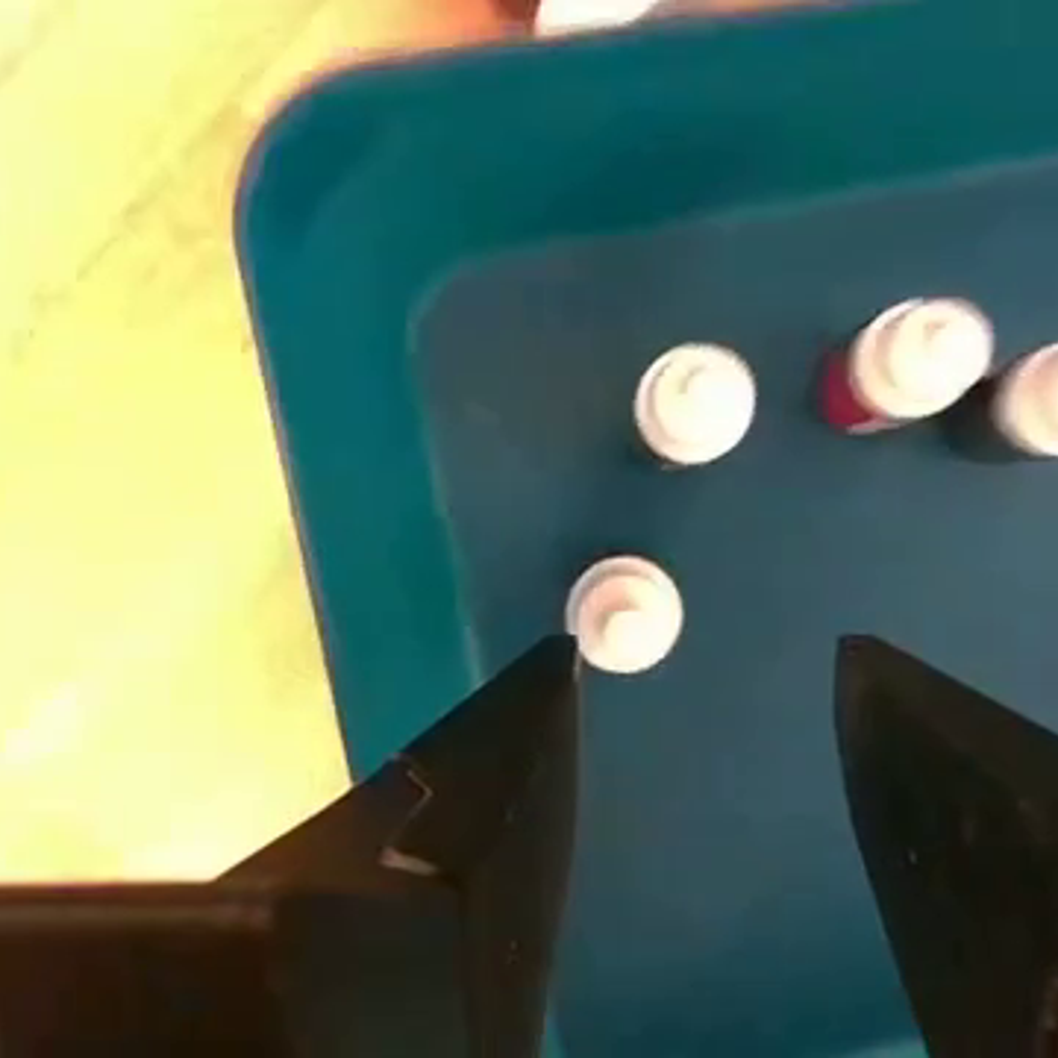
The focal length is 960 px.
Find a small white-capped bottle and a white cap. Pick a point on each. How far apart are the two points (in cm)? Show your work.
Small white-capped bottle: pixel (918, 357), depth ≈ 14.1 cm
White cap: pixel (695, 395), depth ≈ 14.0 cm
Gap across the image ≈ 3.4 cm
Depth gap = 14.1 − 14.0 = 0.1 cm
Distance = √(gap across the image² + depth gap²) = √(3.4² + 0.1²) = 3.4 cm
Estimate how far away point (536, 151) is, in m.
0.14
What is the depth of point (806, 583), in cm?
18.4
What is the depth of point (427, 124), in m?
0.13
